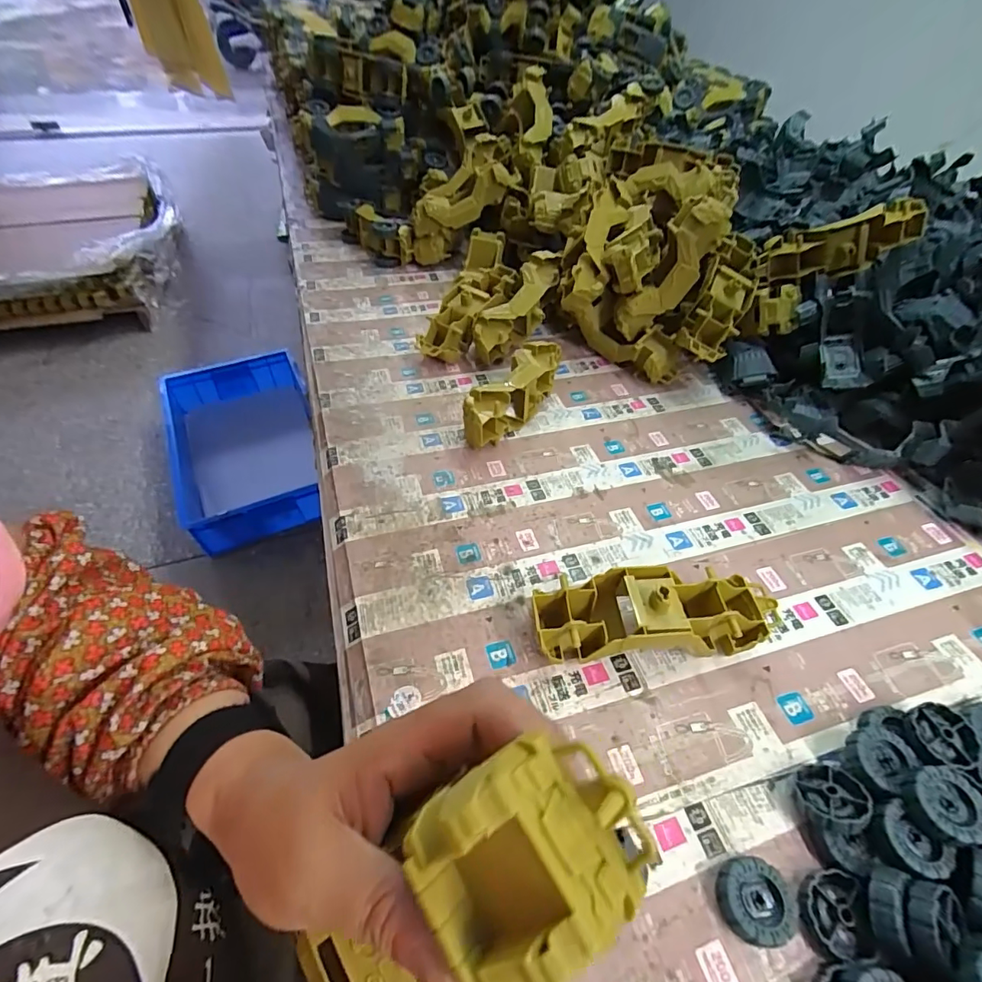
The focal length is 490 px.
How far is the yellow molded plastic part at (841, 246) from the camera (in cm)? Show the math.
Opposite edges: (756, 269), (926, 219)
Actual span: about 20.7 cm
Apparent span = sqrt((926 - 756)^2 + (269 - 219)^2) = 177 px
Distance from the camera = focal length * actual span / apparent span = 490 * 20.7 / 177 = 57.3 cm
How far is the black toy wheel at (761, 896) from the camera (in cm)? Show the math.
Opposite edges: (755, 856), (755, 947)
Actual span: about 5.1 cm
Apparent span = 947 - 856 = 91 px
Distance from the camera = focal length * actual span / apparent span = 490 * 5.1 / 91 = 27.5 cm
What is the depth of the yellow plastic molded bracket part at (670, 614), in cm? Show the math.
Opposite edges: (533, 617), (777, 606)
Actual span: about 18.3 cm
Apparent span = sqrt((777 - 533)^2 + (617 - 606)^2) = 244 px
Distance from the camera = focal length * actual span / apparent span = 490 * 18.3 / 244 = 36.8 cm
